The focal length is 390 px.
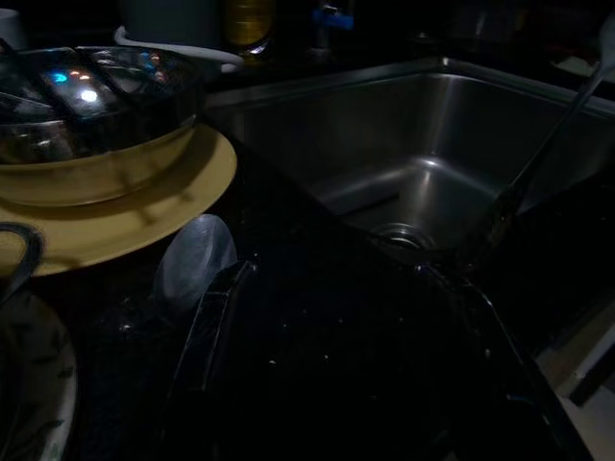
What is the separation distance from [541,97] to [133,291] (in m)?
0.67

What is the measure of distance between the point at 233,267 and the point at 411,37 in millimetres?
773

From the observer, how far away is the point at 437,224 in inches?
26.60

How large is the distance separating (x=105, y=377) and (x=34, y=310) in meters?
0.05

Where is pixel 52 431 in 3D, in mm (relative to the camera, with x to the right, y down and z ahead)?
(-91, 73, 140)

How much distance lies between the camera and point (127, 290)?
206mm

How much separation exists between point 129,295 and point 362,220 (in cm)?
49.0

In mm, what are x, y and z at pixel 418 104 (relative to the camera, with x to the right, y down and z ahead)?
(197, -223, 705)

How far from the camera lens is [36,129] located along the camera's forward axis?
200 mm

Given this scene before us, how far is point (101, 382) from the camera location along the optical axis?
0.531ft

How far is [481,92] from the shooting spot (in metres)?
0.68

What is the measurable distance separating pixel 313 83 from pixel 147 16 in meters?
0.24

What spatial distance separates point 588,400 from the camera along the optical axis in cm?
103.0

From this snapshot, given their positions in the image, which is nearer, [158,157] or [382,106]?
[158,157]

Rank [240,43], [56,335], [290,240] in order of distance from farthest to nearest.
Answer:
[240,43] → [290,240] → [56,335]

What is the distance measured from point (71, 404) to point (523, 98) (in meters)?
0.72

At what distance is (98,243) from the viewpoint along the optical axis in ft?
0.74

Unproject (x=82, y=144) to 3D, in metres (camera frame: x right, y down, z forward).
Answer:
(-0.122, -0.045, 0.211)

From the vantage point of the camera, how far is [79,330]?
18.2 cm

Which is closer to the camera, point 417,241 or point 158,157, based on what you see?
point 158,157

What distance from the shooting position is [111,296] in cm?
20.2

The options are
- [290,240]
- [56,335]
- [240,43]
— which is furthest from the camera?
[240,43]

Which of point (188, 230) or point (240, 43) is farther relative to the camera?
point (240, 43)
